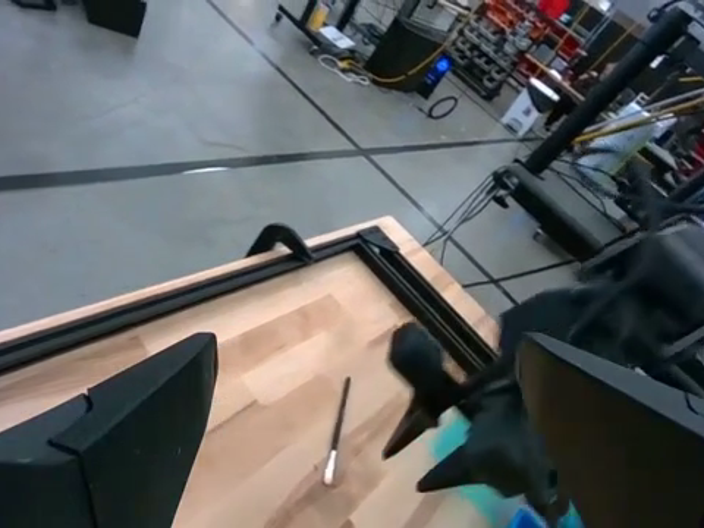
Determine the lateral and vertical displacement of the end effector required to align it with the thin paintbrush at column 335, row 440 in the end effector's frame.

left: 0.002 meters / down: 0.290 meters

Looking at this photo, what's the depth of the thin paintbrush at column 335, row 440?

0.507 meters

